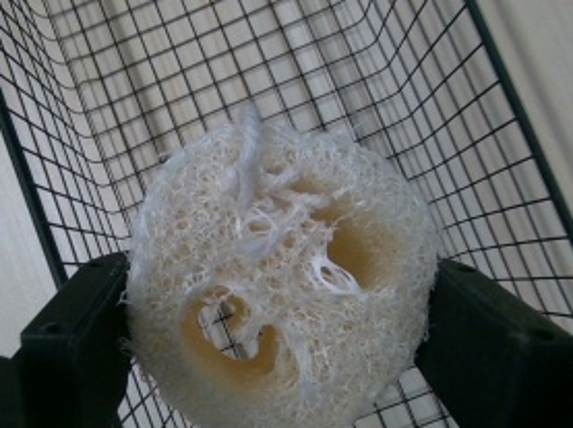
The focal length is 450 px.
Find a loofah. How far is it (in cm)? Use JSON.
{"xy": [282, 251], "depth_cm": 6.8}
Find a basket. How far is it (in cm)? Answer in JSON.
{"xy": [118, 77], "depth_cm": 21.9}
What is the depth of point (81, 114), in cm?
22.0
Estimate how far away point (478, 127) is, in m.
0.206
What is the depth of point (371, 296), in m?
0.069
